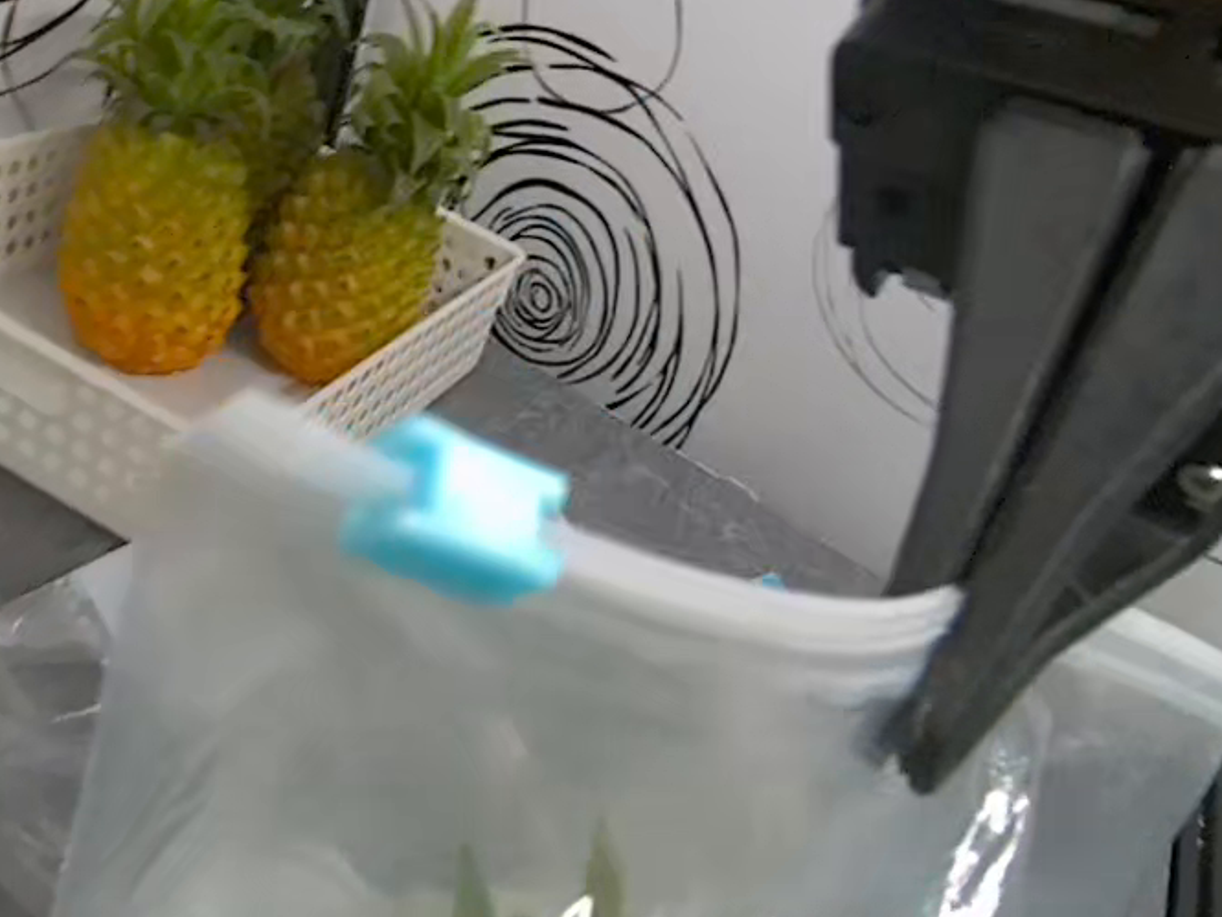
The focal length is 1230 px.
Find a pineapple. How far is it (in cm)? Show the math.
Pixel: (149, 241)
Opposite edges: (88, 146), (249, 168)
Size in the image = √((249 − 88)² + (168 − 146)²) = 162 px
Actual size ≈ 8.1 cm
Distance = focal length × actual size / size in the image = 1230 × 8.1 / 162 = 61.5 cm
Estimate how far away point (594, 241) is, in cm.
89.3
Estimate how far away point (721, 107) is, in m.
0.818
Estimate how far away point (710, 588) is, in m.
0.124
